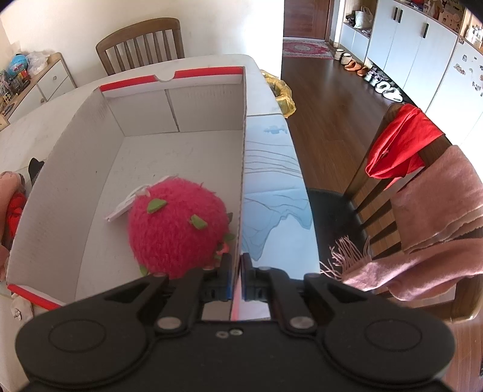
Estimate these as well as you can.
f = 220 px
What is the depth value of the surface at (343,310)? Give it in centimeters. 6.0 cm
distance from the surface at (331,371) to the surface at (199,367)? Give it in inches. 1.2 in
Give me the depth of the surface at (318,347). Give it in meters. 0.048 m
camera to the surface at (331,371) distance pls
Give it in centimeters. 4.0 cm
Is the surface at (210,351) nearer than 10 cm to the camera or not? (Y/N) Y
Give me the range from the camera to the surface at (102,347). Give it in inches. 1.7 in
